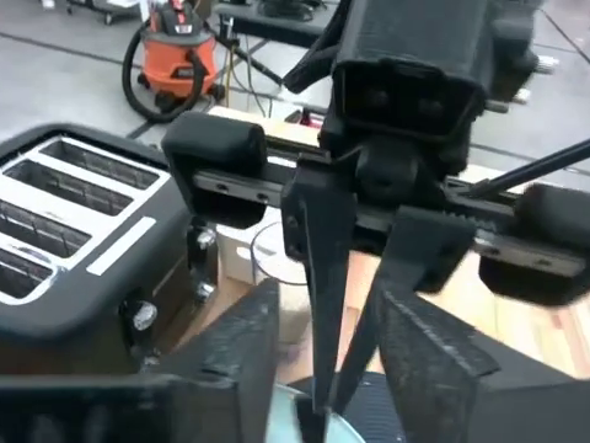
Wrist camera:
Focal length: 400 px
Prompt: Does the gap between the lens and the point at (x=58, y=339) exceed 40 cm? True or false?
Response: False

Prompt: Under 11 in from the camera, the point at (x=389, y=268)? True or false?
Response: True

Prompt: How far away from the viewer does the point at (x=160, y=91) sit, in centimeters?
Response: 258.0 cm

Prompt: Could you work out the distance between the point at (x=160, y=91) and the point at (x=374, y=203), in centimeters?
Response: 272.0 cm

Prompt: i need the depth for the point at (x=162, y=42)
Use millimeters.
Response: 2415 mm

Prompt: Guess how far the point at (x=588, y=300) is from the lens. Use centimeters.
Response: 56.3 cm

